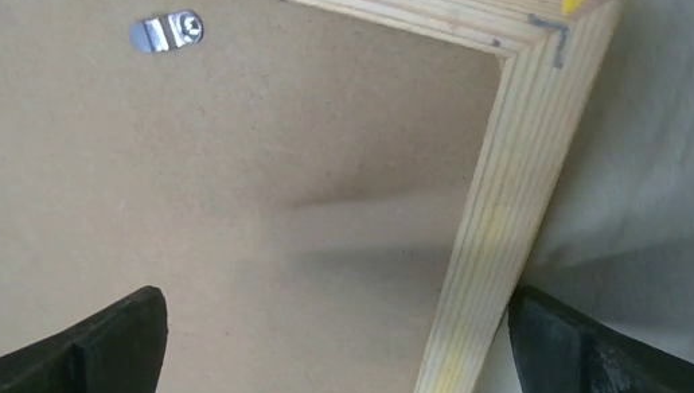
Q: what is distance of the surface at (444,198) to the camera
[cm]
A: approx. 13.9 cm
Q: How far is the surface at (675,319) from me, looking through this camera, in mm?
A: approx. 130 mm
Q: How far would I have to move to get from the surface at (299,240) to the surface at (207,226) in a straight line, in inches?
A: approx. 1.4 in
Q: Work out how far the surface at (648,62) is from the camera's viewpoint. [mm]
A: approx. 109 mm
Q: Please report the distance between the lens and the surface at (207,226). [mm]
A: approx. 186 mm
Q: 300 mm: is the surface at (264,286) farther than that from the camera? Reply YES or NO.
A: NO
